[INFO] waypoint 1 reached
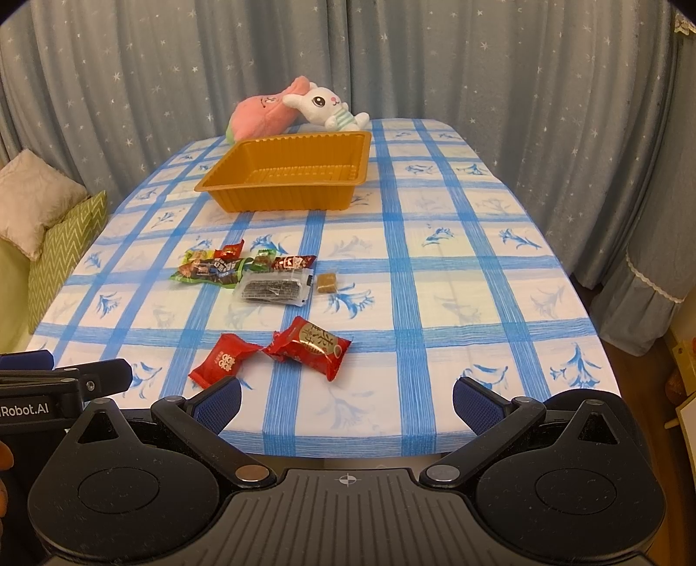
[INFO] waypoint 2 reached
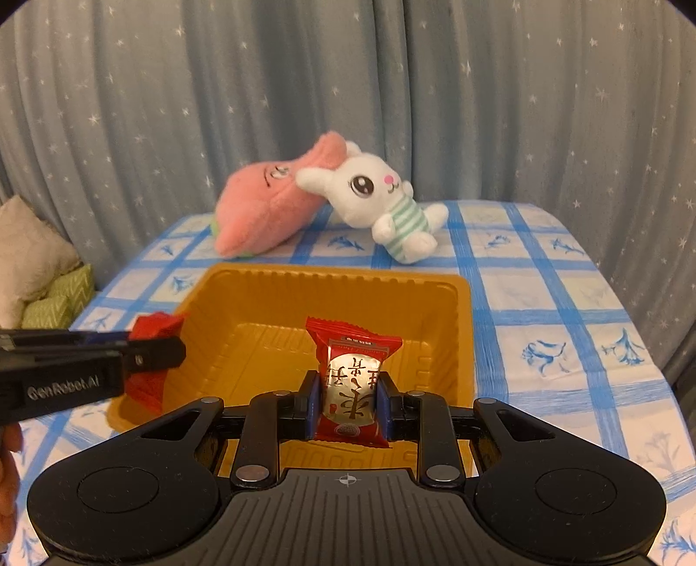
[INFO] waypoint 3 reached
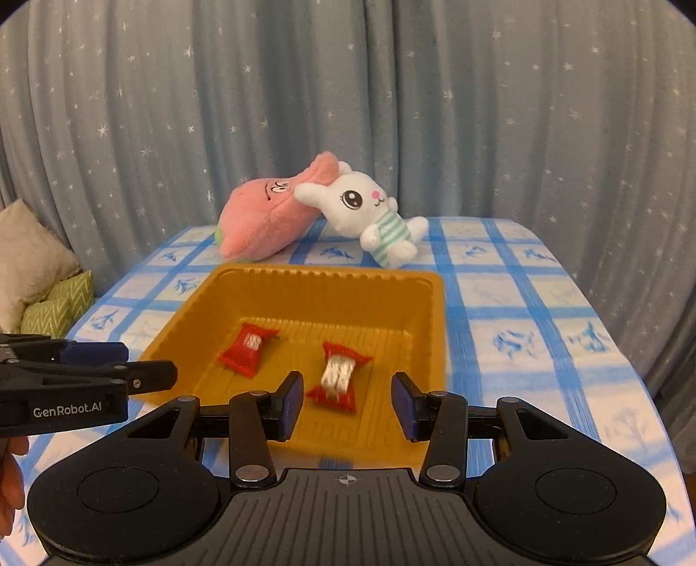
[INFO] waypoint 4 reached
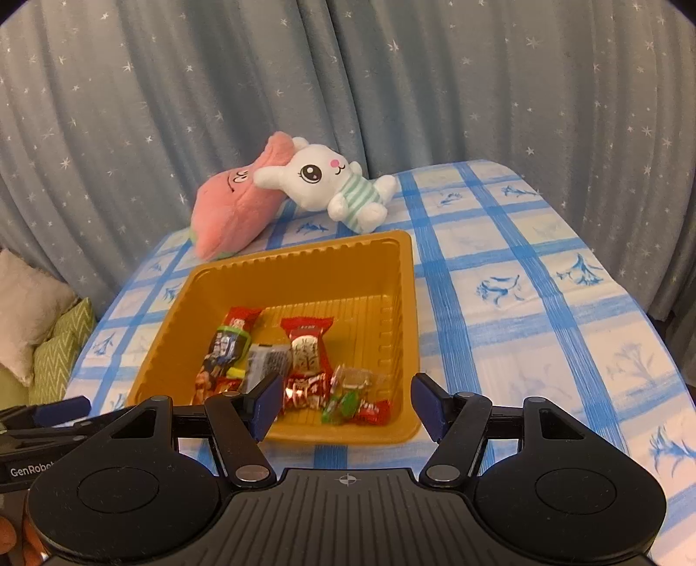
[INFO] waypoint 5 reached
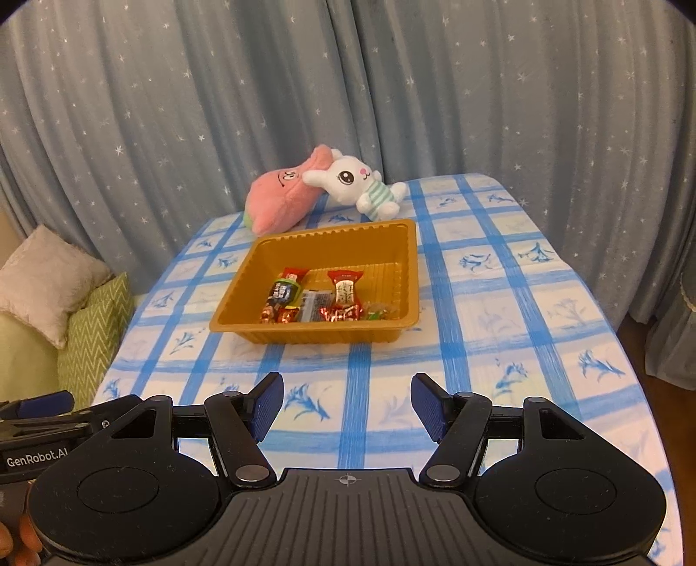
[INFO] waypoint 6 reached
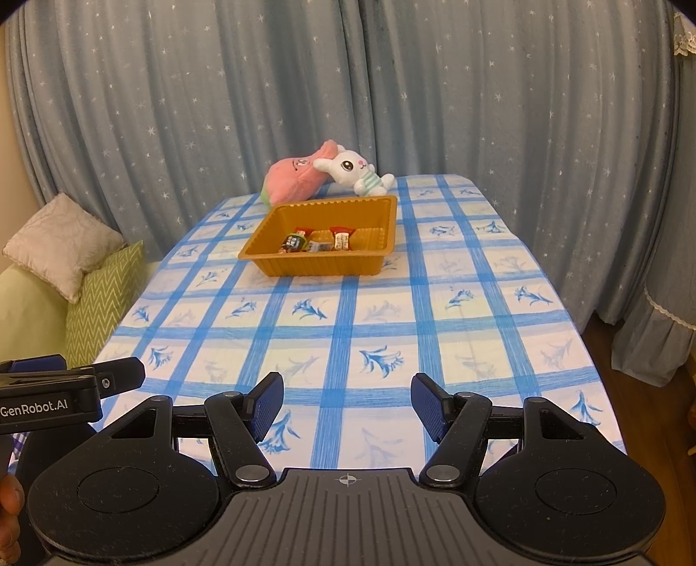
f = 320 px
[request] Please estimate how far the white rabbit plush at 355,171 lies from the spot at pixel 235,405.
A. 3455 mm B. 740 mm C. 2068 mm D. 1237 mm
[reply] B
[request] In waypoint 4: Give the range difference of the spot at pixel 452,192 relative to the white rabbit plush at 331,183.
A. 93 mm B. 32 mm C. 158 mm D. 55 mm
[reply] A
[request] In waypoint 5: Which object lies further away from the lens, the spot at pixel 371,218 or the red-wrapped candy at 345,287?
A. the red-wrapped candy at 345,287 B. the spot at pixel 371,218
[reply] B
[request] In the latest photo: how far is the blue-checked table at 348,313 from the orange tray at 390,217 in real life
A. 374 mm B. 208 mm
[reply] B
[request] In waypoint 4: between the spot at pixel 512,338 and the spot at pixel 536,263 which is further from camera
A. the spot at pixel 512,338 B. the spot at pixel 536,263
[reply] B
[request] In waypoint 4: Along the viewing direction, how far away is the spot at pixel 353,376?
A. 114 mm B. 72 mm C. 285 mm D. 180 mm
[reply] C
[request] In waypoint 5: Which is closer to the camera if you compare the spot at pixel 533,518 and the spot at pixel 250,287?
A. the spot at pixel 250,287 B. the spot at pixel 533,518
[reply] B
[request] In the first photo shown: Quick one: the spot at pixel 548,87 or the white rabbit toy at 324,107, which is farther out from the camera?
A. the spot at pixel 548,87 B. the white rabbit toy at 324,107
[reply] A
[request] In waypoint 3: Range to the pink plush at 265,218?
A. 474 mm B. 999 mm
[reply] A
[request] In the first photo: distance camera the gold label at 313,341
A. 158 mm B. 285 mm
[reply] B
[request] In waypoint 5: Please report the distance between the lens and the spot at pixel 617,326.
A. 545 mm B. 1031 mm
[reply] B
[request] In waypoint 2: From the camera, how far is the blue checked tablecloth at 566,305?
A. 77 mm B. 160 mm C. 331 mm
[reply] C
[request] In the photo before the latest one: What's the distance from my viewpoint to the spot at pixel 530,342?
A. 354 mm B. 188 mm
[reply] A
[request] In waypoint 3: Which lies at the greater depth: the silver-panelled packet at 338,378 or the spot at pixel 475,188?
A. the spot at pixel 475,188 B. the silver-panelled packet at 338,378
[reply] A
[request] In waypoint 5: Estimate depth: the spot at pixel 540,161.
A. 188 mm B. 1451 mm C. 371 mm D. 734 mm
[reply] D
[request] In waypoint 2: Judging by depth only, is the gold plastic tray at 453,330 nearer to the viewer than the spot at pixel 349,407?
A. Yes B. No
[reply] B
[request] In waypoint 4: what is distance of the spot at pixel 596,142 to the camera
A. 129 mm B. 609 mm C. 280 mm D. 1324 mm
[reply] B
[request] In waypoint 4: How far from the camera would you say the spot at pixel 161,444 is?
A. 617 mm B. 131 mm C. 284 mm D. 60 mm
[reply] D
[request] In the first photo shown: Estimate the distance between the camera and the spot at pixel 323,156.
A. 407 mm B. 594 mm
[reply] B
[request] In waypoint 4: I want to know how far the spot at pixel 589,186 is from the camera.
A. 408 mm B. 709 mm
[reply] B
